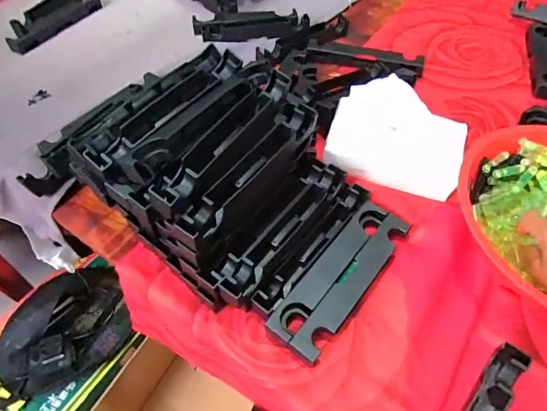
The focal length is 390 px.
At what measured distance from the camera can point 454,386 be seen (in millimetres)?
375

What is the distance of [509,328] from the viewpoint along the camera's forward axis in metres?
0.40

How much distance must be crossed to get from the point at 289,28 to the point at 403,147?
38.4 cm

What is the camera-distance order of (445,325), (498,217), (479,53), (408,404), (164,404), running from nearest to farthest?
(408,404) → (445,325) → (498,217) → (479,53) → (164,404)

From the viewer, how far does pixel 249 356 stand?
384 mm

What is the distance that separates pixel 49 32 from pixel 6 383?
26.57 inches

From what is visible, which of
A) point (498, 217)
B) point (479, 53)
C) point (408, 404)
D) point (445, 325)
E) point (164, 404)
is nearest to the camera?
point (408, 404)

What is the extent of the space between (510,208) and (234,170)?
1.068 ft

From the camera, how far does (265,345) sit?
0.39 m

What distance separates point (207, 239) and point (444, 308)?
0.26 meters

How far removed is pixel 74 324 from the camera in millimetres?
850

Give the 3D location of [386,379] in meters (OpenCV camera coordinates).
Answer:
(0.107, 0.165, 0.372)

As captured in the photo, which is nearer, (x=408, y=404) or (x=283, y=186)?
(x=408, y=404)

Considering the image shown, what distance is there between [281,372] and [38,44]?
0.71m

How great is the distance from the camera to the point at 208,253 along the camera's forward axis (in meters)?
0.38

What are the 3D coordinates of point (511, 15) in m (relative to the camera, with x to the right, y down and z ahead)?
(0.472, -0.377, 0.778)

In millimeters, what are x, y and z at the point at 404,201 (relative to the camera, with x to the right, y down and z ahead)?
(163, -5, 487)

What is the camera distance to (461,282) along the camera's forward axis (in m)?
0.42

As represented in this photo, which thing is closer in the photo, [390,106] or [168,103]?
[168,103]

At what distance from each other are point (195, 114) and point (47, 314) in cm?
64.2

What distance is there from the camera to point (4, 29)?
2.297 ft

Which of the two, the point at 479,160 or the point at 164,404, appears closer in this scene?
the point at 479,160

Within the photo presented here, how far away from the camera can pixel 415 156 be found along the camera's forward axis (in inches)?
18.97
